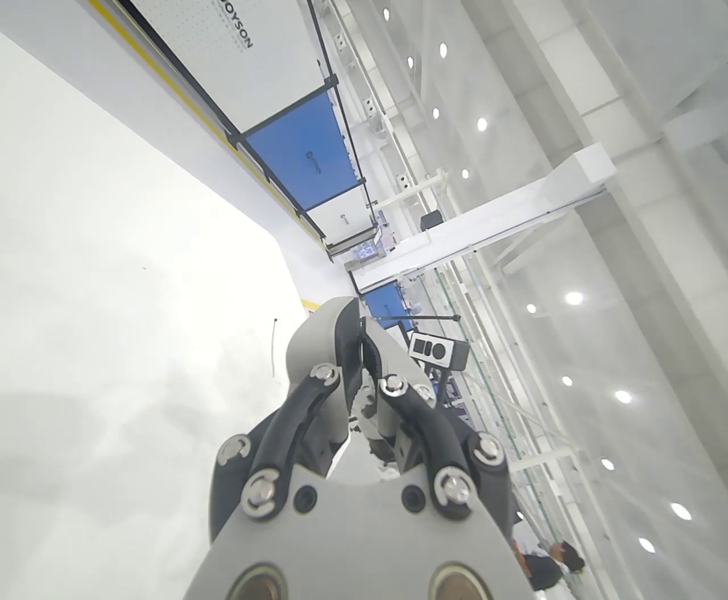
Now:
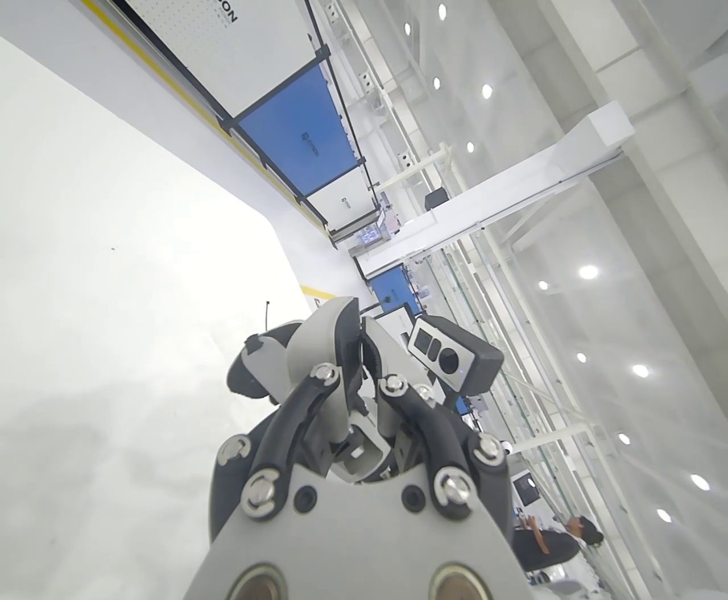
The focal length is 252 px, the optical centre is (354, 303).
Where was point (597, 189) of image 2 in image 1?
[582, 221]
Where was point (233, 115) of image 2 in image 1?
[241, 130]
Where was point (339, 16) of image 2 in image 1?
[346, 45]
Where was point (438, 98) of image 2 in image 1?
[436, 126]
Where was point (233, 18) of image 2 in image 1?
[249, 44]
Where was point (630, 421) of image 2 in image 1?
[613, 447]
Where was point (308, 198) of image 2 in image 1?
[308, 212]
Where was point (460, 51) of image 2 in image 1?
[459, 86]
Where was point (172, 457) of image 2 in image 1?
[180, 464]
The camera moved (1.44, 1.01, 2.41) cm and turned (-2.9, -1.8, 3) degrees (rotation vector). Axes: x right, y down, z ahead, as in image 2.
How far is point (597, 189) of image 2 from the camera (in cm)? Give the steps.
Match in image 1: (582, 221)
Lens distortion: small
With the camera's turn undone = (582, 221) rotated by (2.9, 1.8, -3) degrees = (596, 191)
Parallax in y = 191 - 189 = 2 px, too small to triangulate
Estimated depth ≈ 282.7 cm
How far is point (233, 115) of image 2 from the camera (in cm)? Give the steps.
Match in image 1: (241, 130)
Lens distortion: small
With the camera's turn undone = (241, 130) rotated by (2.9, 1.8, -3) degrees = (237, 119)
Parallax in x = 237 - 233 = 4 px, too small to triangulate
Estimated depth ≈ 148.5 cm
